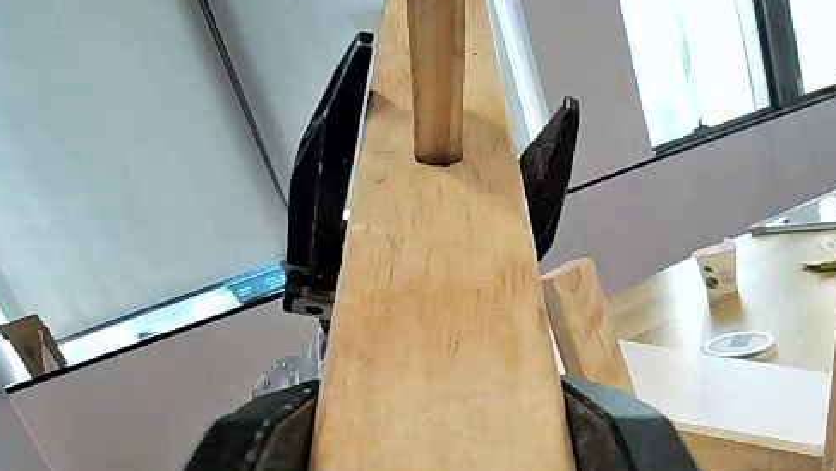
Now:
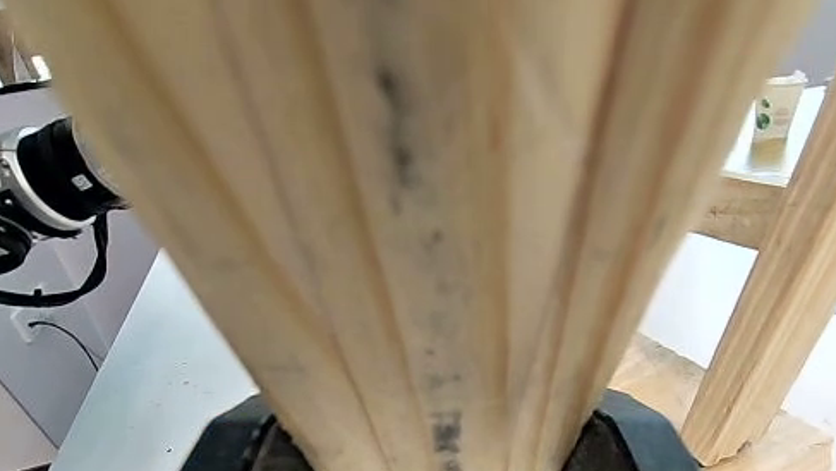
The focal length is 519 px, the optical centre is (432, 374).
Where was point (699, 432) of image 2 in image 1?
out of view
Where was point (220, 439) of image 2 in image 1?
on the gripper
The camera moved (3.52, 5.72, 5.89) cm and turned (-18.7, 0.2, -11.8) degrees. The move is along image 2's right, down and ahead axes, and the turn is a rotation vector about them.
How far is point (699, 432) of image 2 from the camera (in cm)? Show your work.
Same point in image 1: out of view, so can't triangulate
Depth by eye ≈ 23.0 cm
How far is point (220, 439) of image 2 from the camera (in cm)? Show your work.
Same point in image 1: it moves with the camera, so can't triangulate
Depth by eye ≈ 6.9 cm
